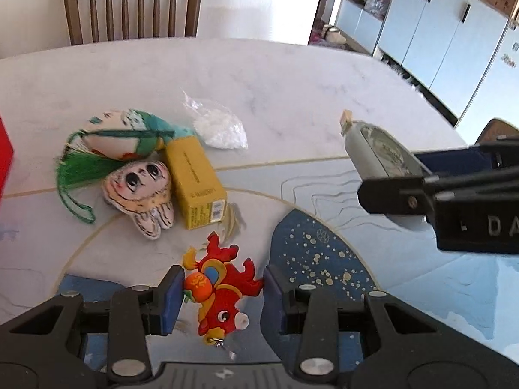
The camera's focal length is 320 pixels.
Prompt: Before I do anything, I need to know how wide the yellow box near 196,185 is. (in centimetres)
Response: Probably around 3 cm.

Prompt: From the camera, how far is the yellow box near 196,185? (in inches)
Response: 9 in.

